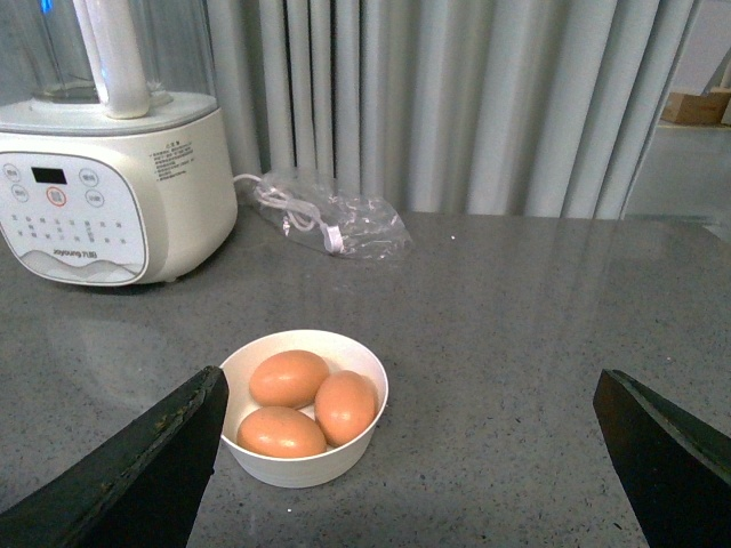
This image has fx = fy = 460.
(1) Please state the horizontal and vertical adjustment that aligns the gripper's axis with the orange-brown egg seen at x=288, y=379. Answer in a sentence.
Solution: In the gripper's own frame, pointing the fingers straight at the orange-brown egg seen at x=288, y=379 calls for a shift of 0.063 m to the left and 0.152 m down.
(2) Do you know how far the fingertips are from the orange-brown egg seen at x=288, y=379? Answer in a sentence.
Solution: The gap between the jaw tips and the orange-brown egg seen at x=288, y=379 is about 0.234 m.
